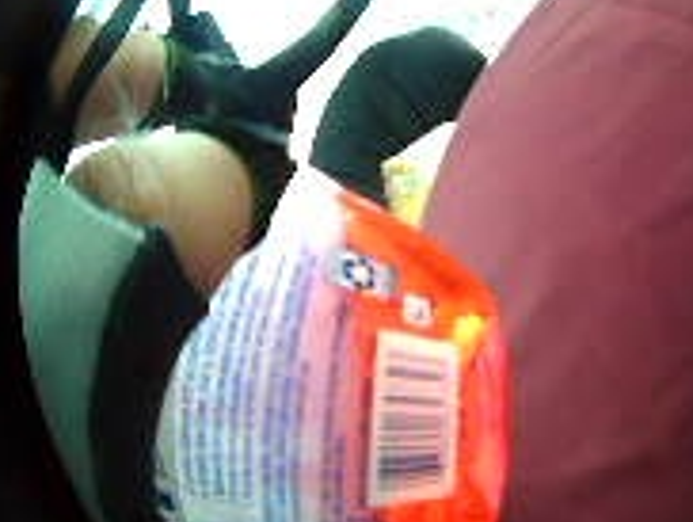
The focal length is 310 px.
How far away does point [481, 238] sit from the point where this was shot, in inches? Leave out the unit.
7.5
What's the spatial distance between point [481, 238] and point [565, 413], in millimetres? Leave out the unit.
122
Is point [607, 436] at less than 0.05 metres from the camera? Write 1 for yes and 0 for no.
0
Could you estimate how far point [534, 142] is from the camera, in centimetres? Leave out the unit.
15.6
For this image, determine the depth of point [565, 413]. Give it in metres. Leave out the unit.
0.105
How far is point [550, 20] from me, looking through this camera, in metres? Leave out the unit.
0.165
